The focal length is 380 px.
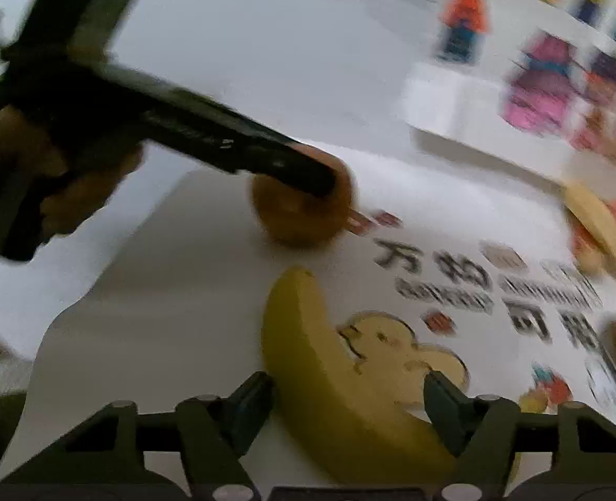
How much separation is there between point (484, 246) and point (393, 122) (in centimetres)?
16.5

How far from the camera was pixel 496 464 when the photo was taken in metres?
0.06

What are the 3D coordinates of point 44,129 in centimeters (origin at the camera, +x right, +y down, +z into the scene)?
(-14.1, -6.7, 16.6)

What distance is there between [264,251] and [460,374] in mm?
141

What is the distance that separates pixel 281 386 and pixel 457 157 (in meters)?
0.33

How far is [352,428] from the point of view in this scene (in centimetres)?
10.8

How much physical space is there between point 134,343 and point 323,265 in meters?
0.12

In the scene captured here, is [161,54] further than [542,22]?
Yes

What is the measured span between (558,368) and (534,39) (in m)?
0.31

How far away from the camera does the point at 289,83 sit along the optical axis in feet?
1.24

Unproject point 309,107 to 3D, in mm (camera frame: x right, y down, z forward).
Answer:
(-1, -149, 388)

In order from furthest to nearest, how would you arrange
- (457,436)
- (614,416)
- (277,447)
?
1. (614,416)
2. (277,447)
3. (457,436)

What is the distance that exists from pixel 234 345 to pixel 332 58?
297 millimetres

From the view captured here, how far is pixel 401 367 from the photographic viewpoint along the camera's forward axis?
187 mm

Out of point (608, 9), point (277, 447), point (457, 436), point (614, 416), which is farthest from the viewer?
point (608, 9)

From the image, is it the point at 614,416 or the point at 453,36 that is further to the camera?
the point at 453,36

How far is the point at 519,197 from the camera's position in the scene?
38.6 cm

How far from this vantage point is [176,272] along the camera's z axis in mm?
225

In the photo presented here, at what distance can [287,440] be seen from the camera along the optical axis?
0.483 feet

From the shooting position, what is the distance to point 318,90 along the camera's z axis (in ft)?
1.24

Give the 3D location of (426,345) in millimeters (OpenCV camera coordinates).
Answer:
(64, 52, 201)

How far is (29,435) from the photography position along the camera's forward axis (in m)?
0.13

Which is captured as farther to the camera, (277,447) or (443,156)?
(443,156)
